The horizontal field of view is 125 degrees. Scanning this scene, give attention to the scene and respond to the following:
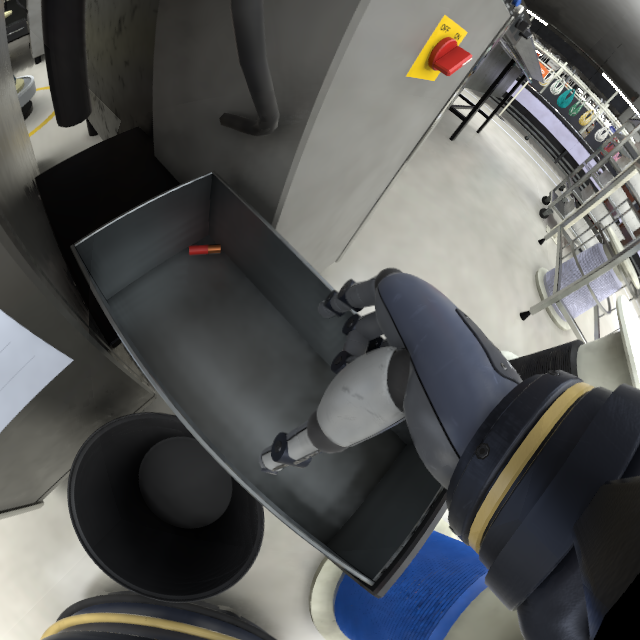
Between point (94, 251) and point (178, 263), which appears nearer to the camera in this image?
point (94, 251)

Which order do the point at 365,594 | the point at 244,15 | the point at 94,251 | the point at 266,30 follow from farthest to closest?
the point at 365,594 > the point at 94,251 > the point at 266,30 > the point at 244,15

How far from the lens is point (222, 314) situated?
32.7 centimetres

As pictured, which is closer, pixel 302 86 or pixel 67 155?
pixel 302 86

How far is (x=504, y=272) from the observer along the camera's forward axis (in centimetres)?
113.0

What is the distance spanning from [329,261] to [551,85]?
524.3 centimetres

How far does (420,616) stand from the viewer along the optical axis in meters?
0.26

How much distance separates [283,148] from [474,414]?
24.4cm

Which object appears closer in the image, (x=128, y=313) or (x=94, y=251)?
(x=94, y=251)

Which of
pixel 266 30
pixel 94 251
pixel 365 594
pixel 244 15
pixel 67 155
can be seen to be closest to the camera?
pixel 244 15

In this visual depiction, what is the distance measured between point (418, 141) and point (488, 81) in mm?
1689

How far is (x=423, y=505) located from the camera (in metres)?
0.21

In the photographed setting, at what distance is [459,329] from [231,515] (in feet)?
1.69

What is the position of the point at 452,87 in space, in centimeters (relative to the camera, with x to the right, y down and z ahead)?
(18.3, -32.1, 28.8)

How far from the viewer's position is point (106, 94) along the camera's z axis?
1.436 ft

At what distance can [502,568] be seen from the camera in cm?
3.7

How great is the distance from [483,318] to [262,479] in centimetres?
94.9

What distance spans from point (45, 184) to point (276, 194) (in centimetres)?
43.6

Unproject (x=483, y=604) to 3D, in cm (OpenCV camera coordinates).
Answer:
(23.1, 40.3, 22.8)

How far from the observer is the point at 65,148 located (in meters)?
0.65

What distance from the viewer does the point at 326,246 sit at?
1.747 ft

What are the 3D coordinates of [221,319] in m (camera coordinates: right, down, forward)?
(-0.113, -0.001, 0.324)

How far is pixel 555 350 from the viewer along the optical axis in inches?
25.20
